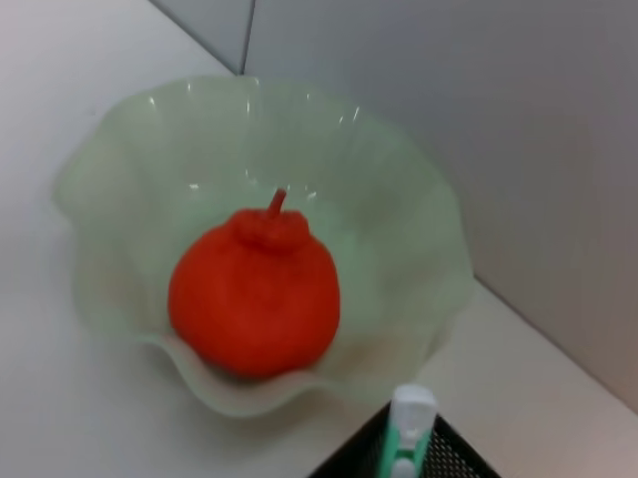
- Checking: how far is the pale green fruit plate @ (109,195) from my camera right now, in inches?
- That's 13.8 in.
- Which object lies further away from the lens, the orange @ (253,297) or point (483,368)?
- Point (483,368), it's more distant.
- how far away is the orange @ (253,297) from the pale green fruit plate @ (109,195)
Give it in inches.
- I get 3.9 in.
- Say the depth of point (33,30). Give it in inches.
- Around 18.7 in.
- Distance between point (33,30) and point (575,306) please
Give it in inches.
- Approximately 15.8 in.
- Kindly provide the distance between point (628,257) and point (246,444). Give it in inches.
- 8.4 in or so.
